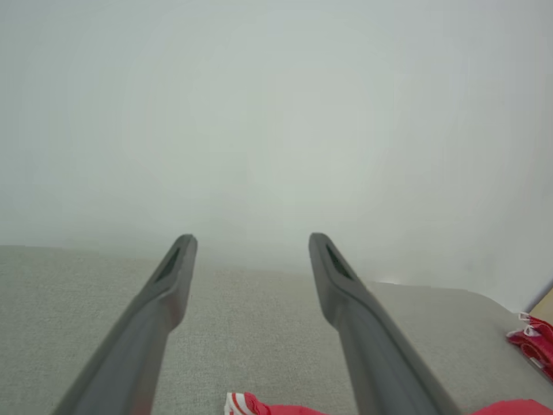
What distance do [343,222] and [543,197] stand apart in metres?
0.71

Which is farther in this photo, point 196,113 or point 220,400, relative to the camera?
point 196,113

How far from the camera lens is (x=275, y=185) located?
0.69 m

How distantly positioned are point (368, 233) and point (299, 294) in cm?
45.0

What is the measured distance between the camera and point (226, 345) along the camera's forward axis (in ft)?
1.00

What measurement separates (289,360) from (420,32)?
712 mm

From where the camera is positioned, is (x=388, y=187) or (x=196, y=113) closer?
(x=196, y=113)

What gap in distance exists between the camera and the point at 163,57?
51.8 centimetres

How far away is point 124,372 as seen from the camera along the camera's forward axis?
5.4 cm

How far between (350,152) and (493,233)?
636 millimetres

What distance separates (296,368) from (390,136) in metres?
0.60

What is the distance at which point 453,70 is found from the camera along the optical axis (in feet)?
2.30

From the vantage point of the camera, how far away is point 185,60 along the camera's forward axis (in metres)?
0.53

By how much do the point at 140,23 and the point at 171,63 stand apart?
80 mm

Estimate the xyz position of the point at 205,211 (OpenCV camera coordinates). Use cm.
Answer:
(-17.1, 1.0, 66.2)

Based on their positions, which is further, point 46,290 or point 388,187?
point 388,187

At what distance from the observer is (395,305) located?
50.3 cm

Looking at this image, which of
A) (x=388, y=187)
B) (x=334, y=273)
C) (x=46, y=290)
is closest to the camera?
(x=334, y=273)

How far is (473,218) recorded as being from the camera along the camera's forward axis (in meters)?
0.92

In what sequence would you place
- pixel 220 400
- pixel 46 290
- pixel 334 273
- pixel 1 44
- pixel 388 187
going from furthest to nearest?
pixel 388 187
pixel 1 44
pixel 46 290
pixel 220 400
pixel 334 273

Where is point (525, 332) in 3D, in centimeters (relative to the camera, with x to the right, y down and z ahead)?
(42.2, 21.2, 48.7)

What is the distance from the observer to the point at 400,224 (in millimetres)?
844

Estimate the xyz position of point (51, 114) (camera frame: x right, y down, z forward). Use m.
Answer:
(-0.434, -0.182, 0.496)
